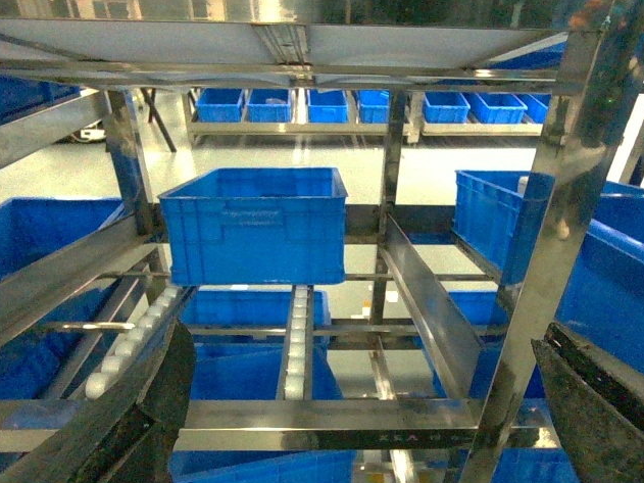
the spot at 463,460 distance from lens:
18.1 inches
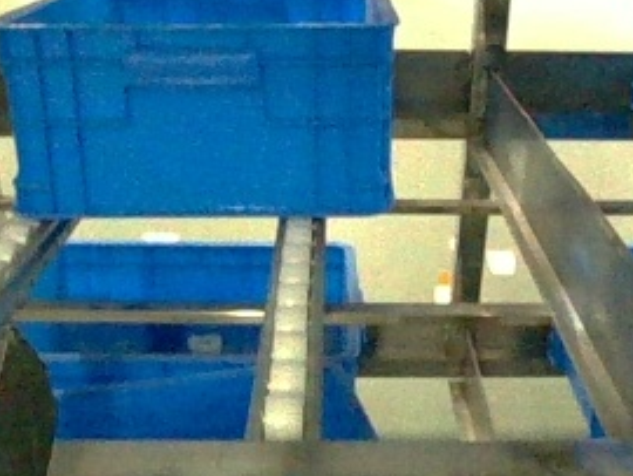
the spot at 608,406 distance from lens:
22.4 inches
